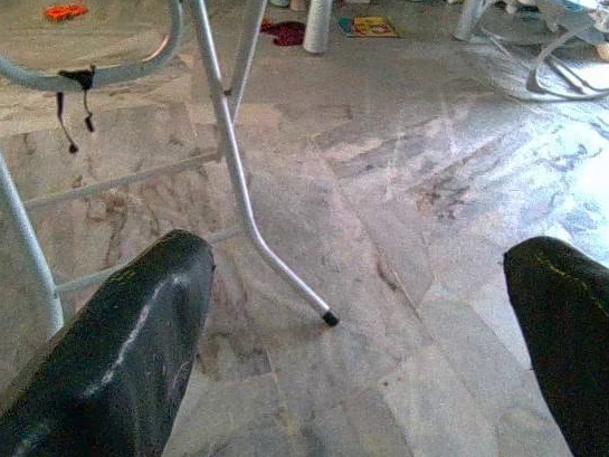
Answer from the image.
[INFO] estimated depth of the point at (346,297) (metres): 0.902
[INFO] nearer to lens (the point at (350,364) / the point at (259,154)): point at (350,364)
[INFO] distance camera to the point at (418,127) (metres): 1.311
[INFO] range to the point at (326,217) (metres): 1.040
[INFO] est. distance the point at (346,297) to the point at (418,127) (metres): 0.646
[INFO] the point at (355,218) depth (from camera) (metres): 1.045
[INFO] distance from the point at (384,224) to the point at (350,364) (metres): 0.359
